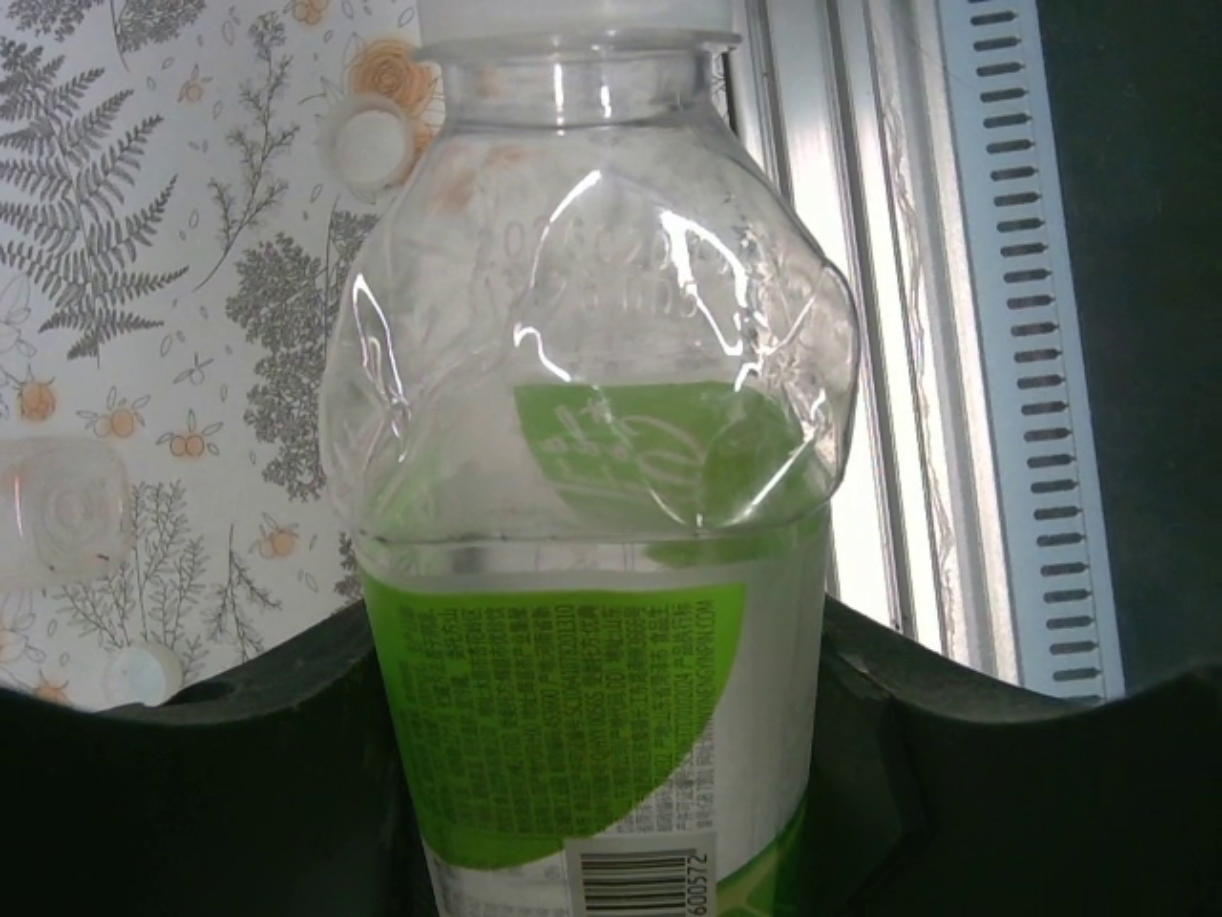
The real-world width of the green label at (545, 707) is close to 1.4 inches.
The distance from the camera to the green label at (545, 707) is 2.9 inches.
